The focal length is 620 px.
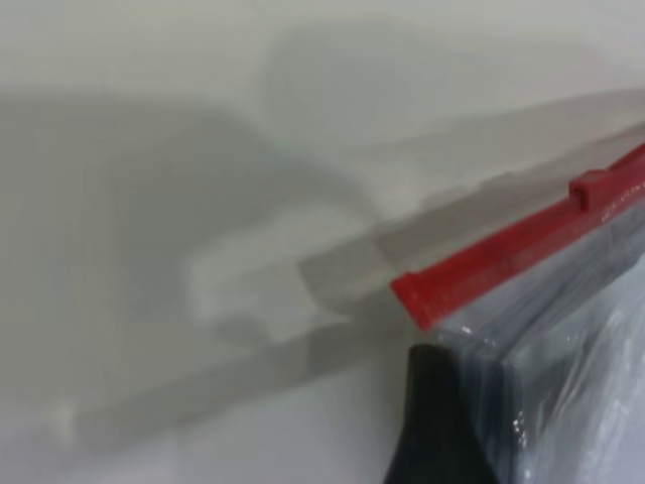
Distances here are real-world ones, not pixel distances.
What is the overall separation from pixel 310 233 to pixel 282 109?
0.096ft

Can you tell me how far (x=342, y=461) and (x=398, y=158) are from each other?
0.249 ft

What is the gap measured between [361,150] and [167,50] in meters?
0.050

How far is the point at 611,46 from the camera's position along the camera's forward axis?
0.188 m

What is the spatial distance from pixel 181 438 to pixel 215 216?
48mm

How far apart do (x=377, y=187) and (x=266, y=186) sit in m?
0.029

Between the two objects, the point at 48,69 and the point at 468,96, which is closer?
the point at 48,69

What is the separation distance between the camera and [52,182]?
0.120 m

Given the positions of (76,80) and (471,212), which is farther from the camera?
(471,212)

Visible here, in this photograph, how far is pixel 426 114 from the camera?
0.522 ft

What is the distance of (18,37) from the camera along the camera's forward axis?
0.117 metres

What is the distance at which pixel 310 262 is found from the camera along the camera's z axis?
145mm

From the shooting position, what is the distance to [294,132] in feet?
0.469

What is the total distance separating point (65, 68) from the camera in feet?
0.396

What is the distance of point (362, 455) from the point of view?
15.3 centimetres

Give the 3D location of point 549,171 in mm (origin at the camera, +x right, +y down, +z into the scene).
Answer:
(62, -22, 174)

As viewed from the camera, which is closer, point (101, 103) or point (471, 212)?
point (101, 103)

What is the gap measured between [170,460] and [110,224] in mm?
51

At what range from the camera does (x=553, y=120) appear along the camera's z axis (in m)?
0.179

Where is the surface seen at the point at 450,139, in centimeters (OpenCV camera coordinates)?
(3.2, -2.9, 16.3)

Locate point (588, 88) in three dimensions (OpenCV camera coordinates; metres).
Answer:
(0.076, -0.048, 0.184)
